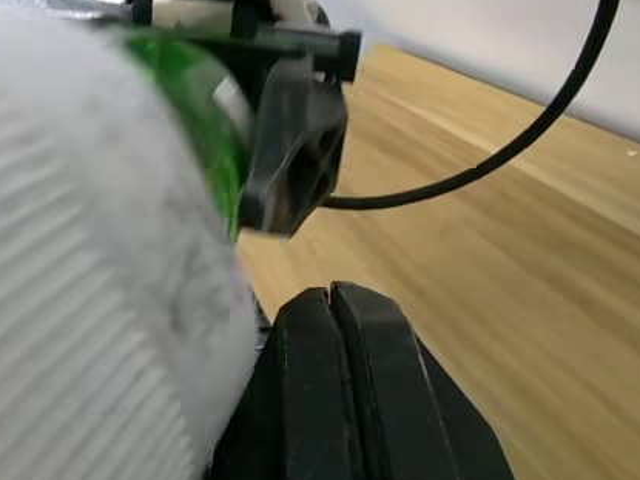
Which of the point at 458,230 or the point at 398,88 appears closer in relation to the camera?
the point at 458,230

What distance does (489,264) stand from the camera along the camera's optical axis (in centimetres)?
43.5

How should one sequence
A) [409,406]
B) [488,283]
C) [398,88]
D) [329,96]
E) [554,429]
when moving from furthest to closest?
[398,88]
[488,283]
[554,429]
[329,96]
[409,406]

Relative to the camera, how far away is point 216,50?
5.77 inches

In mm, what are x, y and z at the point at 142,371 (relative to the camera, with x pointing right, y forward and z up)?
(-20, 68, -15)

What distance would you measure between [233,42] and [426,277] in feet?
1.136

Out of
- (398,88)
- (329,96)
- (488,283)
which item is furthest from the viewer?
(398,88)

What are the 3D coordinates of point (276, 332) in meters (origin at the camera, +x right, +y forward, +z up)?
(-0.006, 0.078, -0.012)

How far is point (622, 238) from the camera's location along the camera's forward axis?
1.261 feet

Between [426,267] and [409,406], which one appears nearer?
[409,406]

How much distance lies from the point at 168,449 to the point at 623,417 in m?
0.317

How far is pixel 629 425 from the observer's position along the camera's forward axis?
0.319 meters

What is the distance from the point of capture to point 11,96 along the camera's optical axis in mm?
63

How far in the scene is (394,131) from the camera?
2.012 feet

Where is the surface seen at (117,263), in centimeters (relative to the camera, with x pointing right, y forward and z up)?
(-2.4, 6.9, -0.3)

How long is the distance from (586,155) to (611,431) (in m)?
0.204

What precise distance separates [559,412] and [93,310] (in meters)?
0.332

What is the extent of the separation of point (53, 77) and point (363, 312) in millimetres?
49

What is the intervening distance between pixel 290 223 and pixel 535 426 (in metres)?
0.270

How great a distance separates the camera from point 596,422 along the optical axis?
0.329 m

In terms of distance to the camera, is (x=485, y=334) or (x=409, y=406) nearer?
(x=409, y=406)

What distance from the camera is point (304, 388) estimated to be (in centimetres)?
6.8

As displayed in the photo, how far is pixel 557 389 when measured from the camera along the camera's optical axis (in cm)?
35.2
